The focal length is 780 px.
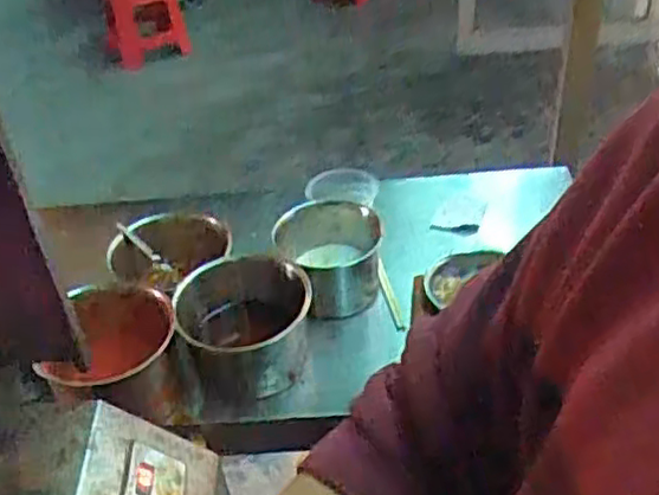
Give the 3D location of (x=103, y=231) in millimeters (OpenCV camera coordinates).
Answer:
(-350, -25, 1207)

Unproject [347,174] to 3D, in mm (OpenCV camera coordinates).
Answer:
(25, -102, 1101)

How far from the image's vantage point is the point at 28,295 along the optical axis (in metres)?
0.632

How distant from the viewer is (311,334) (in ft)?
2.942

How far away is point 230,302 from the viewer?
934 mm

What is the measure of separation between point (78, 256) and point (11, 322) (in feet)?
1.963

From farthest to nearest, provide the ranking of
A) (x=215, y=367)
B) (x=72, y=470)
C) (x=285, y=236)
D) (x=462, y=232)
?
(x=462, y=232) > (x=285, y=236) > (x=215, y=367) > (x=72, y=470)

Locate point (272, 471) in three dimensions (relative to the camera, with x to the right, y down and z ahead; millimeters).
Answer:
(-101, 397, 1378)

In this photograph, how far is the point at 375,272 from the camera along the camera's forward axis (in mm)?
945

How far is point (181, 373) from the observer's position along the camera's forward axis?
812 millimetres

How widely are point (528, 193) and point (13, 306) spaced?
0.735 meters

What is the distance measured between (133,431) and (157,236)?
496 millimetres

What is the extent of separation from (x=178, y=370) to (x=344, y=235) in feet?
0.943

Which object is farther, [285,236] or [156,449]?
[285,236]

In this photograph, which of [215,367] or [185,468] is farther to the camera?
[215,367]

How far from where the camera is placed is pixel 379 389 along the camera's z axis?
1.516 feet

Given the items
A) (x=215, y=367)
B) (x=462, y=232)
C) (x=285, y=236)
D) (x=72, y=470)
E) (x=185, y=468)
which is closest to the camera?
(x=72, y=470)

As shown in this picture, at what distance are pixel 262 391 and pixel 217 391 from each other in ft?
0.167

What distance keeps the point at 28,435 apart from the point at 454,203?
25.76 inches

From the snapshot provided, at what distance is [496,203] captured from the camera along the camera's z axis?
111.5cm

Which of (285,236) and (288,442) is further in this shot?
(285,236)

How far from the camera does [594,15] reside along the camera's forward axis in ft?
6.160

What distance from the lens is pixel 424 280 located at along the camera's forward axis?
0.951 metres
